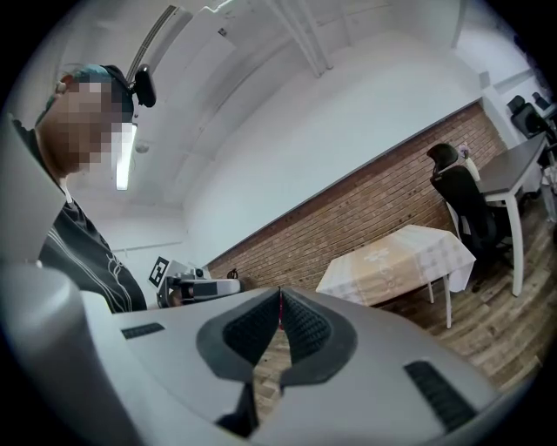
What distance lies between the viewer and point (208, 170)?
2.305m

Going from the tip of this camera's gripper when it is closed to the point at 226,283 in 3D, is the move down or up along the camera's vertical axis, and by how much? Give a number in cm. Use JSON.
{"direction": "down", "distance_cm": 3.9}

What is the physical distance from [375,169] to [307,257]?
1.227 m

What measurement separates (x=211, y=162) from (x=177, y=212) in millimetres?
1687

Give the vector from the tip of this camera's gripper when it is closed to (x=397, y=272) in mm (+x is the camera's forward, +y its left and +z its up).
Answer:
(399, -589, -191)

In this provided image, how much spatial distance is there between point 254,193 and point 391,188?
1.590 metres

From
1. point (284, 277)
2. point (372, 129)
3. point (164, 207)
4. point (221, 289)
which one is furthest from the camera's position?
point (164, 207)

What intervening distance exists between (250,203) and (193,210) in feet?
5.830

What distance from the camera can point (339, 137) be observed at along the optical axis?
115.0cm

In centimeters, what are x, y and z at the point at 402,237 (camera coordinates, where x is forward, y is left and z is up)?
(72.9, -86.0, -10.0)

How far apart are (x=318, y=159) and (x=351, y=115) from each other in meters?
0.627

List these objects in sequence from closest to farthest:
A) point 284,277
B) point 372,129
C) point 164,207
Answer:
1. point 372,129
2. point 284,277
3. point 164,207

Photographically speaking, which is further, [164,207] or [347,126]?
[164,207]

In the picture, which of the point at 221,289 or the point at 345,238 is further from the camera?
the point at 345,238

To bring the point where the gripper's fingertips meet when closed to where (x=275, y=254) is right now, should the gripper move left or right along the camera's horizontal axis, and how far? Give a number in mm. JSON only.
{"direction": "left", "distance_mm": 61}

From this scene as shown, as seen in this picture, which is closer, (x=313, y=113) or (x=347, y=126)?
(x=347, y=126)

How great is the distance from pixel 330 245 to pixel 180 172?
2.941m

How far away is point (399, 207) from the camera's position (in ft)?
3.362

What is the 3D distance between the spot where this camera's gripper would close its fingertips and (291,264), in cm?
162.7

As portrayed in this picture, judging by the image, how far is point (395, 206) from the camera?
41.08 inches

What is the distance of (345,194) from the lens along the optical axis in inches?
50.83

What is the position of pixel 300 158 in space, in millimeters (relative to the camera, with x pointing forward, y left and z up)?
(1379, -227, 729)

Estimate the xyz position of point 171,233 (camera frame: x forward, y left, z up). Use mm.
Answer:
(2533, 2504, -248)

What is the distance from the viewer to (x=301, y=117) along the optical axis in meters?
1.333

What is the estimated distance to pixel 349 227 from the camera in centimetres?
128.9

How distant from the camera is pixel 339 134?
45.15 inches

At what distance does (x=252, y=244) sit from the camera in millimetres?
1974
